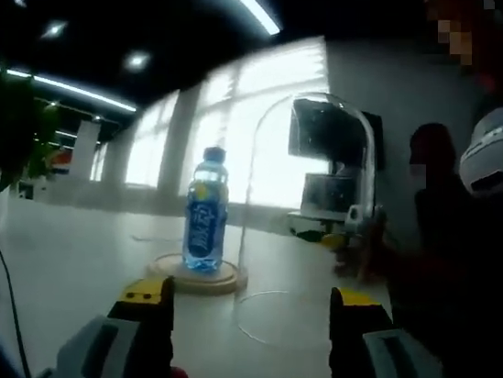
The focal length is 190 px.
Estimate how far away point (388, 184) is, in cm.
106.7
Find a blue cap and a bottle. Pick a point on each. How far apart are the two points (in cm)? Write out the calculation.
Blue cap: pixel (213, 153), depth ≈ 31.7 cm
Bottle: pixel (209, 190), depth ≈ 29.7 cm
Gap across the image ≈ 6.3 cm
Depth gap = 31.7 - 29.7 = 2.0 cm
Distance = sqrt(gap across the image^2 + depth gap^2) = sqrt(6.3^2 + 2.0^2) = 6.6 cm
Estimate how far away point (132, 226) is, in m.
0.64
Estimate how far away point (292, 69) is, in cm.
165.6
